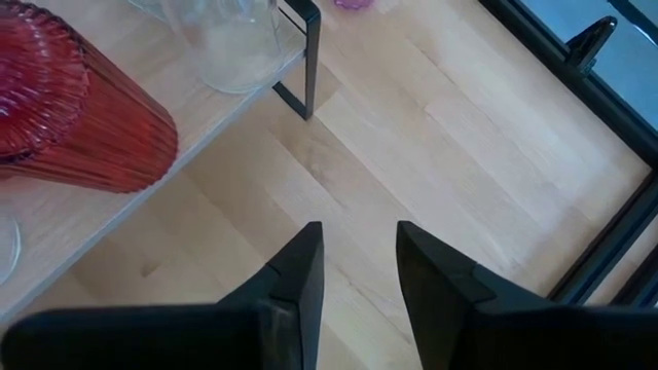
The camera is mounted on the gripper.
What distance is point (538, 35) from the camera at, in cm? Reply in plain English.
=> Roughly 37.9 centimeters.
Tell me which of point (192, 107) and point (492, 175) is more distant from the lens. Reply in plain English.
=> The farther one is point (492, 175).
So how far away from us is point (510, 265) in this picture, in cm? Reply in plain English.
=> Depth: 35.8 centimeters.
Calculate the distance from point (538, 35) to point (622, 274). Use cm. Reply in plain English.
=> They're about 28.2 centimeters apart.
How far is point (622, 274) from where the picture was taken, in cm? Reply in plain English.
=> 36.2 centimeters, roughly.
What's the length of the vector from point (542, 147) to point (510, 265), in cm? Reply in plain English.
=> That's roughly 14.0 centimeters.
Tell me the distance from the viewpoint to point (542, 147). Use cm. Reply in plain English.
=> The depth is 37.8 centimeters.
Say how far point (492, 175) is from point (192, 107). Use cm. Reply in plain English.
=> Approximately 31.5 centimeters.
